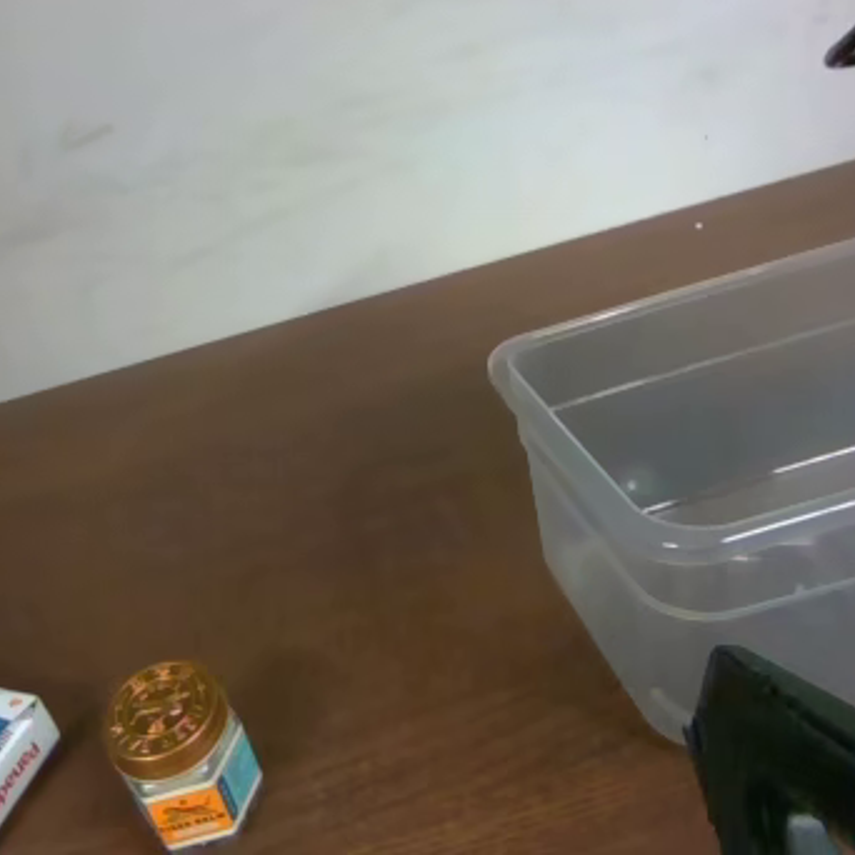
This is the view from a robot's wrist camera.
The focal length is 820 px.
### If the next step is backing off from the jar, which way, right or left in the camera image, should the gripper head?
Right

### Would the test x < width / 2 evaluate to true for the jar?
Yes

